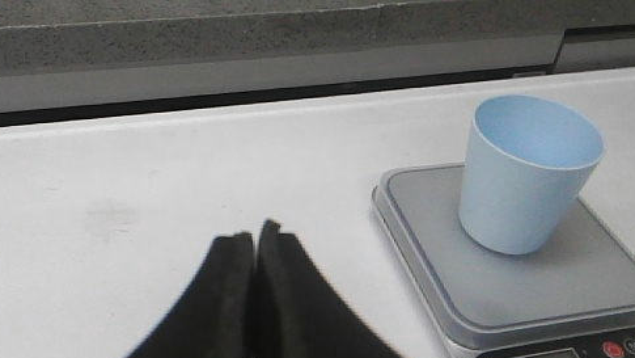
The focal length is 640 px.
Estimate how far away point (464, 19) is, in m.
0.603
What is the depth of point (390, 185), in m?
0.474
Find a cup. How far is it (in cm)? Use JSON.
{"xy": [521, 213], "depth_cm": 38.8}
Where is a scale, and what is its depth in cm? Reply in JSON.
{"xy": [557, 337], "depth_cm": 38.7}
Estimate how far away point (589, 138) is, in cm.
38.3
